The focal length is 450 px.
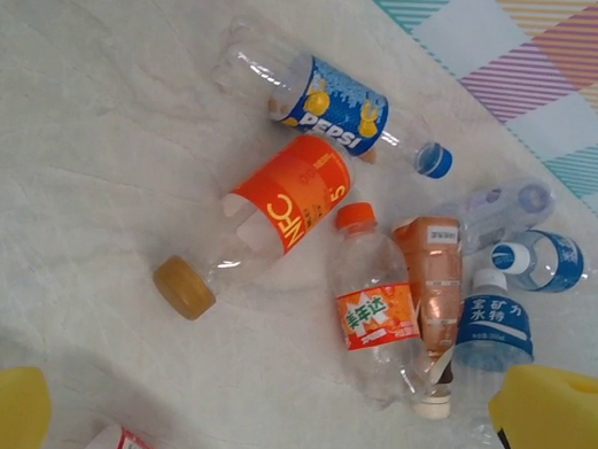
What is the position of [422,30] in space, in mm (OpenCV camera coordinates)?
(139, -218, 512)

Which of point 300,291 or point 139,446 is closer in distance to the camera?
point 139,446

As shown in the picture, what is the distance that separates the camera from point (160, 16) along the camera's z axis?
0.336 meters

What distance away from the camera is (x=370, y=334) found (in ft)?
1.088

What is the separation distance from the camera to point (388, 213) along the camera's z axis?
0.427 metres

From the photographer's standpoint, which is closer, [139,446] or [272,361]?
[139,446]

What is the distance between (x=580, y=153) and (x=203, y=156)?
498 millimetres

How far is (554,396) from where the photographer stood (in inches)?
3.14

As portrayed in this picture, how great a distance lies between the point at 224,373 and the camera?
31.1cm

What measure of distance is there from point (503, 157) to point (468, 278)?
171 millimetres

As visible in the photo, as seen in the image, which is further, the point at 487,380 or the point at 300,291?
the point at 487,380

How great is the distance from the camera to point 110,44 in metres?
0.311

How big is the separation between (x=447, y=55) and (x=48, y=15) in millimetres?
419

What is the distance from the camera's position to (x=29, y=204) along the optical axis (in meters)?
0.263

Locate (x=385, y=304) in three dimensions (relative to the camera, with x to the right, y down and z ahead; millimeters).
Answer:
(62, 59, 334)

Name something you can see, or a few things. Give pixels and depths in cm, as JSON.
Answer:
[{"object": "orange-labelled bottle", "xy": [288, 190], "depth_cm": 29.7}, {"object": "Pepsi bottle", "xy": [332, 108], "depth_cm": 34.1}, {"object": "small orange-capped bottle", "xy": [374, 310], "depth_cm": 33.2}]

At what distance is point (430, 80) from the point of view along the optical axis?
1.654 feet

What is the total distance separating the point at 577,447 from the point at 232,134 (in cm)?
31.2
